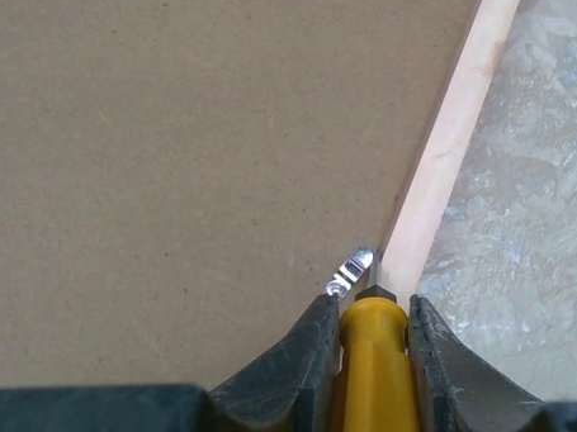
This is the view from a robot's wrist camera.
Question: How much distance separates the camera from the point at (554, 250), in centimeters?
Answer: Depth: 20.9 centimeters.

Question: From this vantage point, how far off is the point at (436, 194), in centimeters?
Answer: 19.6 centimeters.

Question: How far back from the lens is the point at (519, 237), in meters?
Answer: Looks like 0.211 meters.

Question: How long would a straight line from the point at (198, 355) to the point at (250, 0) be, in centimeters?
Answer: About 14.6 centimeters, straight-line.

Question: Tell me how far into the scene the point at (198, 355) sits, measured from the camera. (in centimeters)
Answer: It's about 19.3 centimeters away.

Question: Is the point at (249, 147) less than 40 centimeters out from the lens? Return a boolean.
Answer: True

